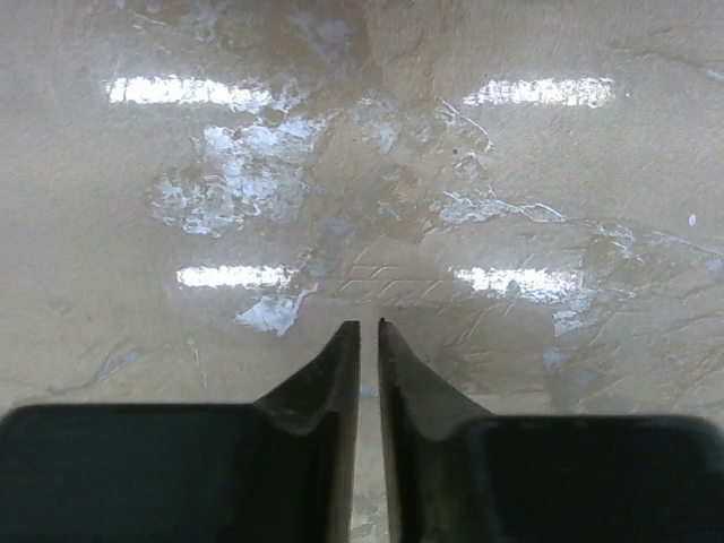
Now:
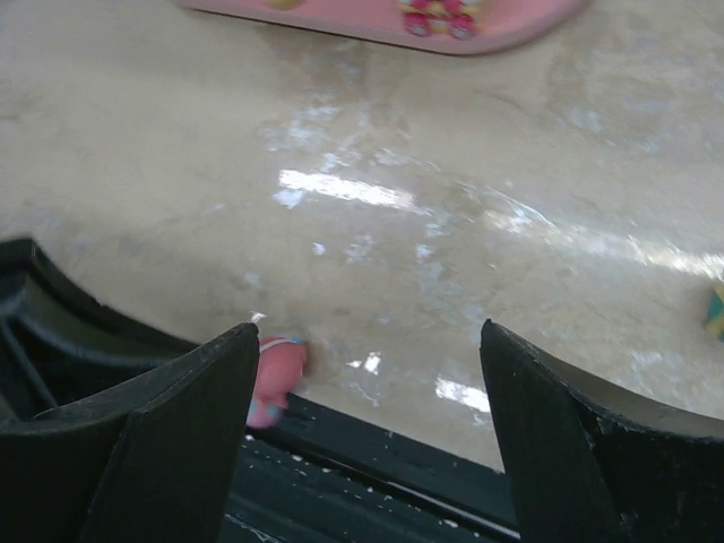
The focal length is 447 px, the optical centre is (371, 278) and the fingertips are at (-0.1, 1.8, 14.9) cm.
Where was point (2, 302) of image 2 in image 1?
out of view
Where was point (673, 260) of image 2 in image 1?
out of view
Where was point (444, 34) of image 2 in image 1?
out of view
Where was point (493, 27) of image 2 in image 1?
out of view
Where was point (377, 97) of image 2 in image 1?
[401, 85]
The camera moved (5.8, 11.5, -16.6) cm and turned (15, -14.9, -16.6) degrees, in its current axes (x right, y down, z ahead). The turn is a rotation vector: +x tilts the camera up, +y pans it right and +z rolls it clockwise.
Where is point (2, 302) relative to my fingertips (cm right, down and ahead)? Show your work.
Match in image 1: out of view, so can't triangulate
Estimated depth ≈ 15.5 cm
Right of the camera ≈ -13.0 cm
Down from the camera ≈ 0.8 cm
From the fingertips = (right, down, depth) - fingertips = (-13.0, 0.8, 15.5) - (-0.1, 1.8, 14.9) = (-12.9, -1.0, 0.6) cm
Is that point where the fingertips would close? no
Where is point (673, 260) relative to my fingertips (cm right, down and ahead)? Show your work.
Match in image 1: out of view, so can't triangulate
Estimated depth ≈ 25.3 cm
Right of the camera ≈ 17.4 cm
Down from the camera ≈ -1.0 cm
From the fingertips = (right, down, depth) - fingertips = (17.4, -1.0, 25.3) - (-0.1, 1.8, 14.9) = (17.5, -2.8, 10.4) cm
Is that point where the fingertips would close? no
